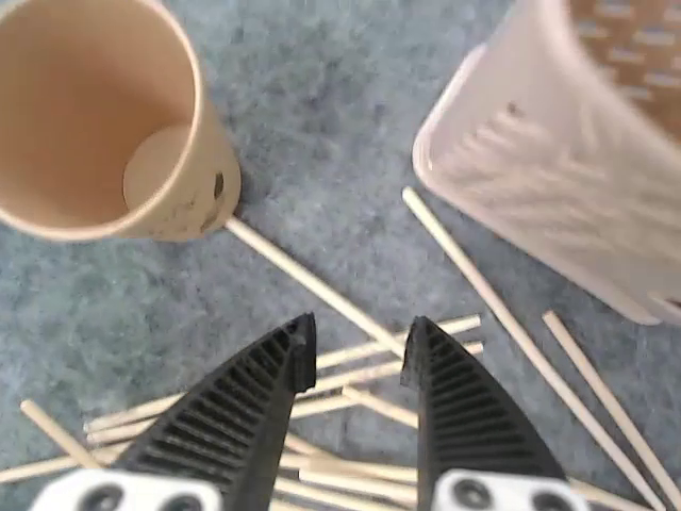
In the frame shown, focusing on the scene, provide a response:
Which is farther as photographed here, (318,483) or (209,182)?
(318,483)

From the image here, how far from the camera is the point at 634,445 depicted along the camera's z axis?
0.23m

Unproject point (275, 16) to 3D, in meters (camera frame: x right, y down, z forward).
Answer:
(-0.034, -0.108, 0.218)

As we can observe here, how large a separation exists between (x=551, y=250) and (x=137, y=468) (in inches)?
6.66

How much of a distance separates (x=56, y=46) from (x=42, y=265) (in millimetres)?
114

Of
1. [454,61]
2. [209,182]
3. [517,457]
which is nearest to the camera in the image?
[517,457]

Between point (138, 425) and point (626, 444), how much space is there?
22.9cm

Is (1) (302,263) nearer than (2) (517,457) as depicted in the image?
No

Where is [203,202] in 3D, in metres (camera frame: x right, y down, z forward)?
(-0.052, -0.019, 0.169)

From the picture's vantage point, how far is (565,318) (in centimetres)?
22.3

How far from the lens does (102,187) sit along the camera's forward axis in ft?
0.67

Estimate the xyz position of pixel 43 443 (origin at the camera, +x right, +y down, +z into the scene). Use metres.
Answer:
(-0.146, 0.089, 0.228)

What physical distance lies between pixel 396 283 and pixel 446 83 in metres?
0.09

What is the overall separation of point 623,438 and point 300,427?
0.15m

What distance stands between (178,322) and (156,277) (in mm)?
23

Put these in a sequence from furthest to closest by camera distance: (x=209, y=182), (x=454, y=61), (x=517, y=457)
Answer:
(x=454, y=61) > (x=209, y=182) > (x=517, y=457)

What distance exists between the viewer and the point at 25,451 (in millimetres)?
228

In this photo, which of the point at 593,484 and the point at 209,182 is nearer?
the point at 209,182

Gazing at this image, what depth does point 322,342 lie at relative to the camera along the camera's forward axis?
0.739 feet

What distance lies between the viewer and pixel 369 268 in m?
0.22

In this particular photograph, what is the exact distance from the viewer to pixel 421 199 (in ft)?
0.72

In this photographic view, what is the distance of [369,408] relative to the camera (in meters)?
0.23

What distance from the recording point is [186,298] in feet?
0.74
